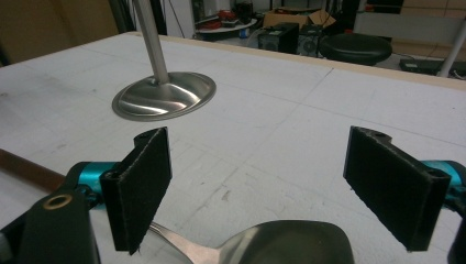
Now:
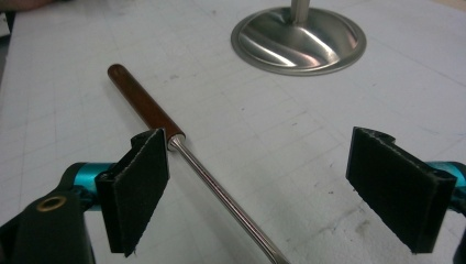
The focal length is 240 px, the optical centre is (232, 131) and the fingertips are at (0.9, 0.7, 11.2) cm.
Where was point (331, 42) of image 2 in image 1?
[192, 88]
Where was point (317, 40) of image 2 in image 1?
[181, 89]
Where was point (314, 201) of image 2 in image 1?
[192, 193]
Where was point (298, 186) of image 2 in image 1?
[178, 188]
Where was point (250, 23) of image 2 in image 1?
[127, 91]
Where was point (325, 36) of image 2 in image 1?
[187, 85]
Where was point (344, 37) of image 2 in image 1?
[200, 84]
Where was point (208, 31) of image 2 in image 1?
[90, 105]
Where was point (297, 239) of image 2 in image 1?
[182, 220]
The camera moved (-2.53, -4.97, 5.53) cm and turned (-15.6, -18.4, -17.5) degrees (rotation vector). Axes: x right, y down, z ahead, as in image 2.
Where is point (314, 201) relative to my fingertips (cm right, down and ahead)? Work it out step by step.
Match in image 1: (192, 193)
Lens distortion: small
Corrected for the turn = (192, 193) rotated by (15.6, 18.4, 17.5) degrees = (263, 124)
Parallax in y = 124 - 201 = -77 px
Pixels from centre = 124 - 131 = -7 px
Depth = (focal length * move down - pixels from centre * move ahead) / parallax = (240 * (-4.97) - (-7) * 5.53) / (-77) = (-1192.8 - (-38.71)) / (-77) = -1154.09 / (-77) = 15.0 cm
Right of the camera = (x - centre x) * depth / focal length = (314 - 232) * 15.0 / 240 = 5.1 cm
Down from the camera = (y - centre y) * depth / focal length = (201 - 131) * 15.0 / 240 = 4.4 cm
Offset = (right, down, depth) - fingertips = (5.1, 4.4, 15.0) - (0.9, 0.7, 11.2) = (4.2, 3.7, 3.8) cm
Between the fingers? no
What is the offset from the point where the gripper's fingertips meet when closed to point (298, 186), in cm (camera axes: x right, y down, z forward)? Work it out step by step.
Match in image 1: (178, 188)
Lens distortion: small
Corrected for the turn = (178, 188) rotated by (15.6, 18.4, 17.5) degrees = (251, 115)
Parallax in y = 115 - 186 = -71 px
Pixels from centre = 115 - 131 = -16 px
Depth = (focal length * move down - pixels from centre * move ahead) / parallax = (240 * (-4.97) - (-16) * 5.53) / (-71) = (-1192.8 - (-88.48)) / (-71) = -1104.32 / (-71) = 15.6 cm
Right of the camera = (x - centre x) * depth / focal length = (298 - 232) * 15.6 / 240 = 4.3 cm
Down from the camera = (y - centre y) * depth / focal length = (186 - 131) * 15.6 / 240 = 3.6 cm
Offset = (right, down, depth) - fingertips = (4.3, 3.6, 15.6) - (0.9, 0.7, 11.2) = (3.4, 2.9, 4.4) cm
Between the fingers? no
